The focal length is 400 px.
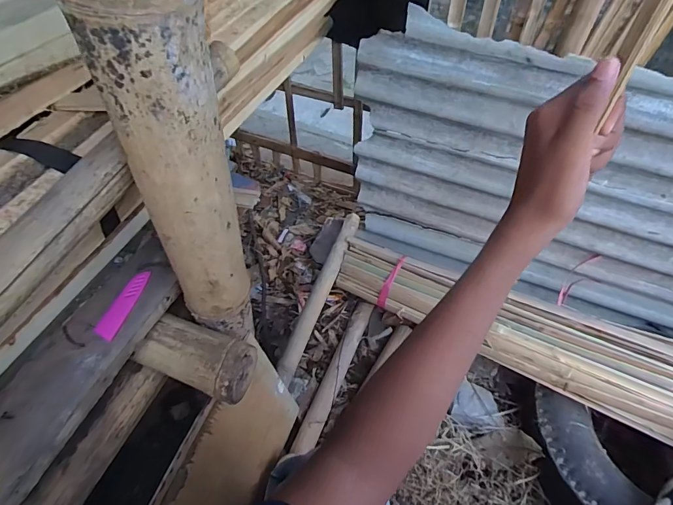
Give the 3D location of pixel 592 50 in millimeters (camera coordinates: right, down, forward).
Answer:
(577, -456, 899)

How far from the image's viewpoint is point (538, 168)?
28.7 centimetres

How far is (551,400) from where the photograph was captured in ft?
2.879

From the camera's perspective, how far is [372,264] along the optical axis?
1.043 metres

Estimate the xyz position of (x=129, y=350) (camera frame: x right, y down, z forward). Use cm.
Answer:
(-24.8, 11.8, 47.8)

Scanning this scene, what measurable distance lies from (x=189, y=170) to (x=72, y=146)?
0.519 feet

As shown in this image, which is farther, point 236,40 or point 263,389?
point 263,389

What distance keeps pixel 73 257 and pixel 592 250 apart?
1040 mm

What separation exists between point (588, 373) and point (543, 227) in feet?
2.336

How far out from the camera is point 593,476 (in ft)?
2.504

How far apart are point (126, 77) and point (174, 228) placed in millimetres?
155

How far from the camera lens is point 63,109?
43.6cm

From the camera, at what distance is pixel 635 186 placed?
841mm

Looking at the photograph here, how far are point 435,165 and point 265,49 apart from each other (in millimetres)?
521

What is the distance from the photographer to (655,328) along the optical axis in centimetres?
99.8

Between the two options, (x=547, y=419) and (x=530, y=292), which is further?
(x=530, y=292)

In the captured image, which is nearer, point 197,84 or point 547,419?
point 197,84

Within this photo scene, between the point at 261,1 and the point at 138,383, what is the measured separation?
592mm

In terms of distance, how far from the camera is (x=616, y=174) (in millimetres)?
841

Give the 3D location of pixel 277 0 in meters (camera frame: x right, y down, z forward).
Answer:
(-0.093, -0.396, 0.629)

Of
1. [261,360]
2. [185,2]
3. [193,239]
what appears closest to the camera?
[185,2]

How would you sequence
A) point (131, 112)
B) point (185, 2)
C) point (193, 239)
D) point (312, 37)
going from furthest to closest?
point (312, 37) → point (193, 239) → point (131, 112) → point (185, 2)

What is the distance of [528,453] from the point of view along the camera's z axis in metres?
0.826
